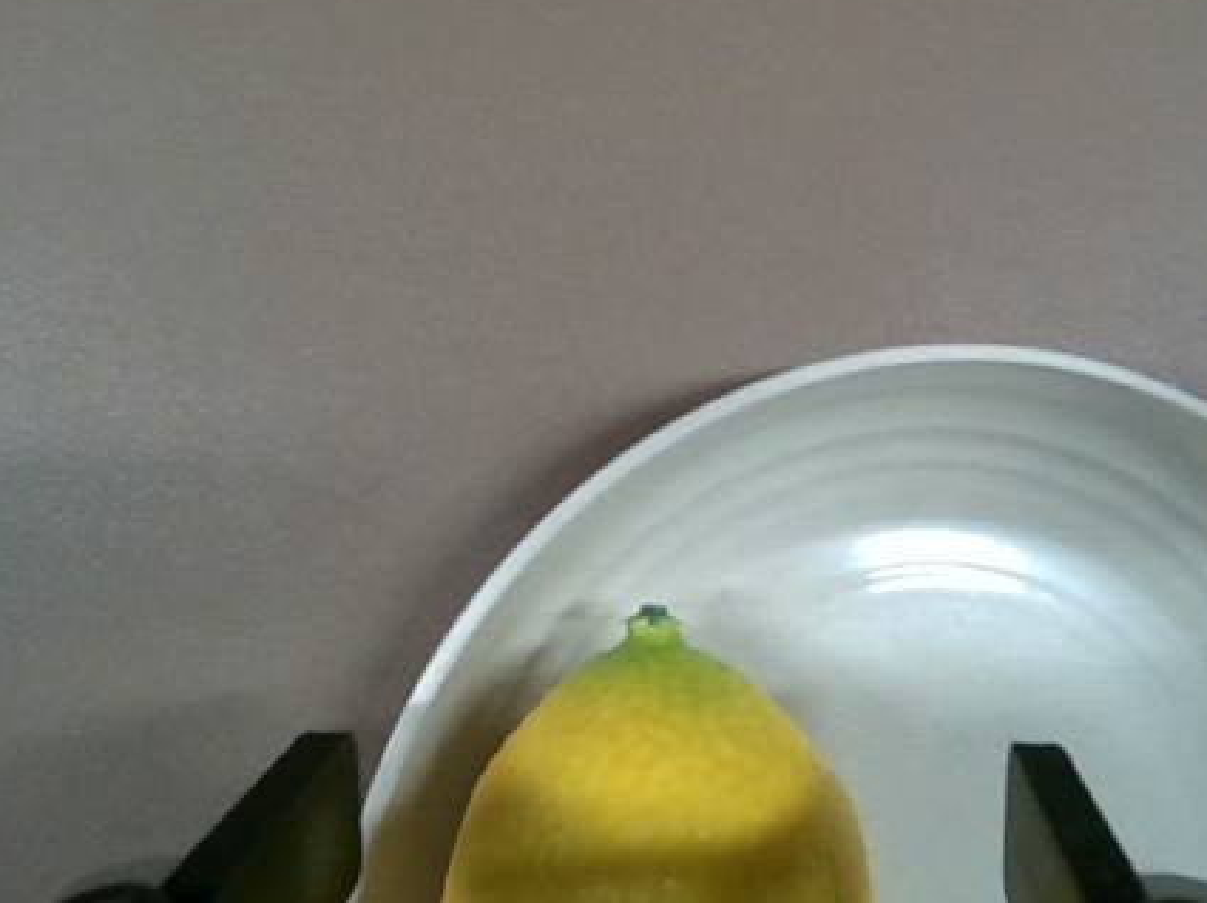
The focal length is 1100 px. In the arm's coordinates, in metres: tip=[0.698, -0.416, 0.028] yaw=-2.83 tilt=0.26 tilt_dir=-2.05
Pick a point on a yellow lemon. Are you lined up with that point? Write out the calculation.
Yellow lemon: at (660, 876)
Going straight down, the gripper lands at: (683, 794)
Offset right in the picture ≈ -0.006 m
Offset up in the picture ≈ -0.002 m
Picture right, in the arm's axes = (cos(yaw), sin(yaw)) = (cos(-2.83), sin(-2.83)) = (-0.952, -0.307)
Picture up, in the arm's axes = (-sin(yaw), cos(yaw)) = (0.307, -0.952)
Move = offset right · picture right + offset up · picture up = -0.006 · (-0.952, -0.307) + (-0.002) · (0.307, -0.952) = (0.005, 0.004) m
Goal = tip + move = (0.698, -0.416) + (0.005, 0.004) = (0.703, -0.412) m
Length of the move = √(0.005² + 0.004²) = 0.006 m
Lined up (within 0.02 m)? 0.006 < 0.02, so yes
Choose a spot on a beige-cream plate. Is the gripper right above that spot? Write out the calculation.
Beige-cream plate: at (1145, 594)
Going straight down, the gripper lands at: (683, 794)
Offset right in the picture ≈ 0.086 m
Offset up in the picture ≈ 0.024 m
Picture right, in the arm's axes = (cos(yaw), sin(yaw)) = (cos(-2.83), sin(-2.83)) = (-0.952, -0.307)
Picture up, in the arm's axes = (-sin(yaw), cos(yaw)) = (0.307, -0.952)
Move = offset right · picture right + offset up · picture up = 0.086 · (-0.952, -0.307) + 0.024 · (0.307, -0.952) = (-0.075, -0.049) m
Goal = tip + move = (0.698, -0.416) + (-0.075, -0.049) = (0.623, -0.465) m
Length of the move = √((-0.075)² + (-0.049)²) = 0.090 m
Lined up (within 0.02 m)? 0.090 ≥ 0.02, so no
